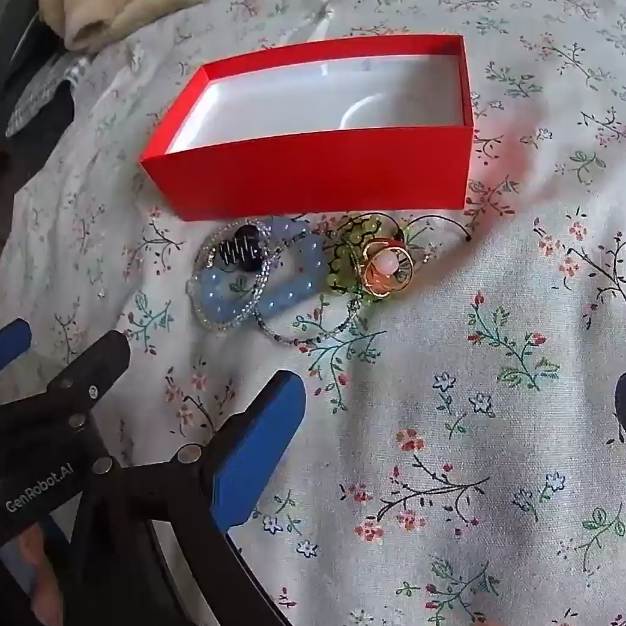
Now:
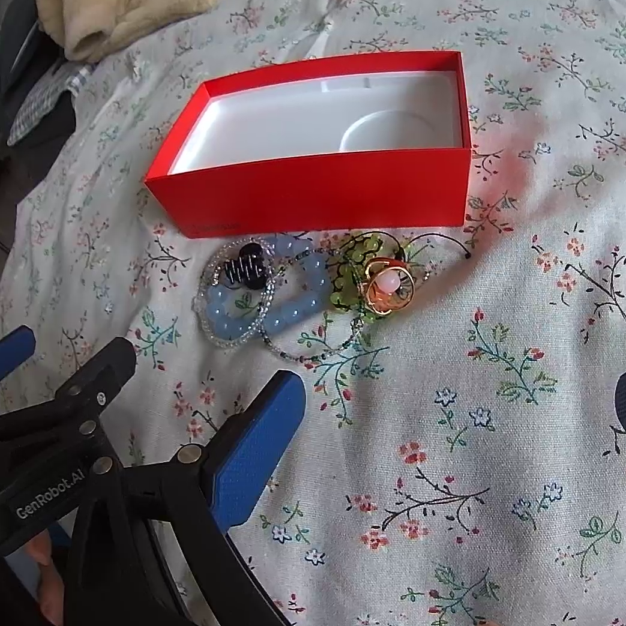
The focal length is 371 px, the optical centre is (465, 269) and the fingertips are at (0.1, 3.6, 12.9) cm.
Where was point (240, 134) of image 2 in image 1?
[239, 114]
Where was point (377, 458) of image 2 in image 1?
[373, 446]
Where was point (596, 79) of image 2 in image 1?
[597, 69]
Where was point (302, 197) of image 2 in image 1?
[299, 176]
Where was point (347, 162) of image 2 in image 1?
[347, 140]
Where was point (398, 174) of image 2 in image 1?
[398, 153]
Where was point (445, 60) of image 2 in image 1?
[447, 44]
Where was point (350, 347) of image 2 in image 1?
[346, 330]
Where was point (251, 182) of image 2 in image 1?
[248, 162]
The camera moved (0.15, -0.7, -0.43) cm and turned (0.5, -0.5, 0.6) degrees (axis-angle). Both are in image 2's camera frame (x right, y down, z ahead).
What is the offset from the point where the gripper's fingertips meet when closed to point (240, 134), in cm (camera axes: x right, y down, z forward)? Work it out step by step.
Match in image 1: (239, 114)
Lens distortion: too large to triangulate
Depth by eye ≈ 18.5 cm
Right of the camera ≈ -13.7 cm
Down from the camera ≈ -8.2 cm
From the fingertips = (right, down, depth) − fingertips = (-13.7, -8.2, 18.5) − (0.1, 3.6, 12.9) = (-13.8, -11.8, 5.6) cm
Between the fingers? no
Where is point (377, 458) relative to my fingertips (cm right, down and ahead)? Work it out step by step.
Match in image 1: (373, 446)
Lens distortion: too large to triangulate
Depth by eye ≈ 14.4 cm
Right of the camera ≈ -3.9 cm
Down from the camera ≈ 8.3 cm
From the fingertips = (right, down, depth) − fingertips = (-3.9, 8.3, 14.4) − (0.1, 3.6, 12.9) = (-4.0, 4.7, 1.5) cm
Between the fingers? no
